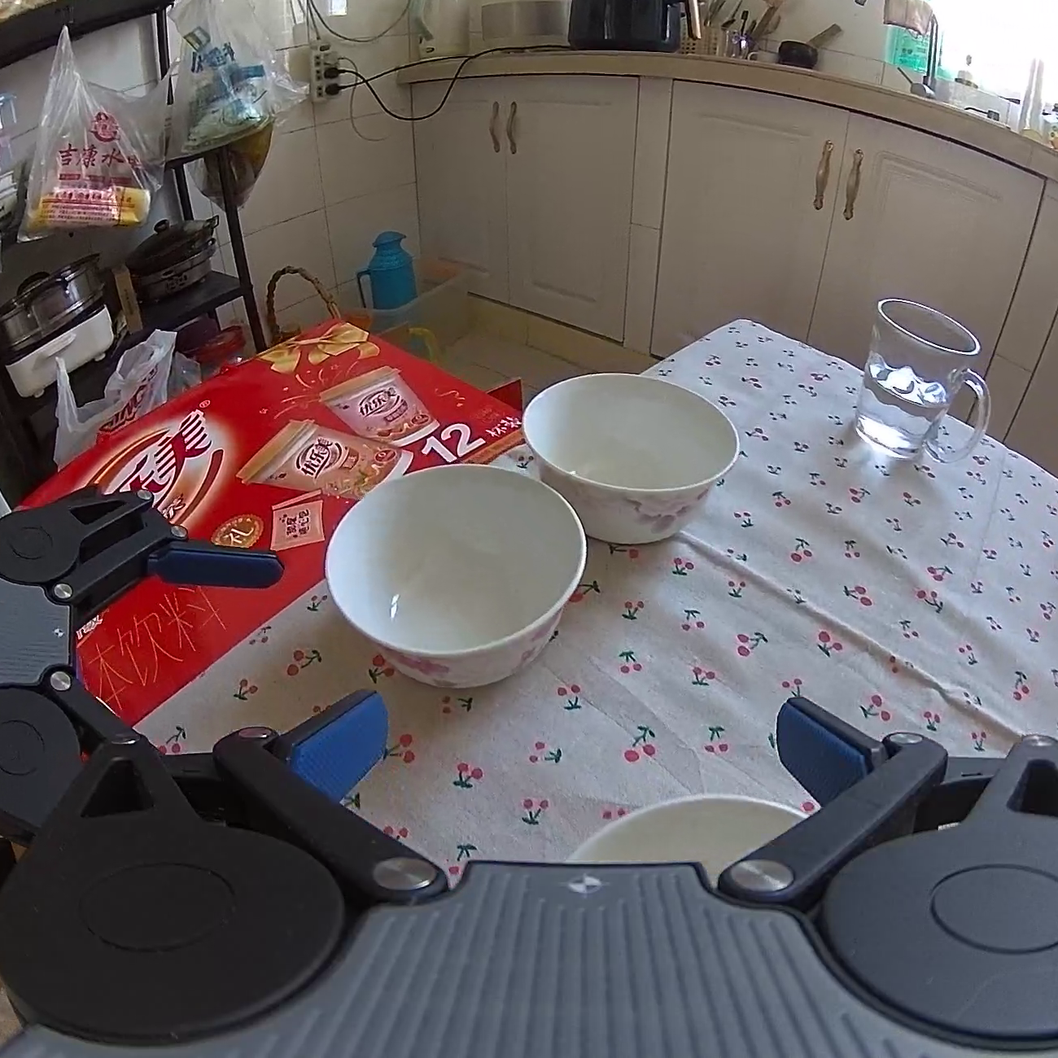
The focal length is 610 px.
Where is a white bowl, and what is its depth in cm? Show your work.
Location: (457, 567)
Endpoints: (381, 645), (541, 484)
Span in pixels = √((541 − 381)² + (645 − 484)²) = 227 px
Actual span ≈ 10.5 cm
Depth = focal length × actual span ÷ span in pixels = 610 × 10.5 ÷ 227 = 28.2 cm
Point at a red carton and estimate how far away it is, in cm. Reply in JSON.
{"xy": [259, 456], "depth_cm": 42.1}
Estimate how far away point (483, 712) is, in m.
0.255
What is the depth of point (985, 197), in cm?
73.3
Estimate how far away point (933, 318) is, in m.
0.375
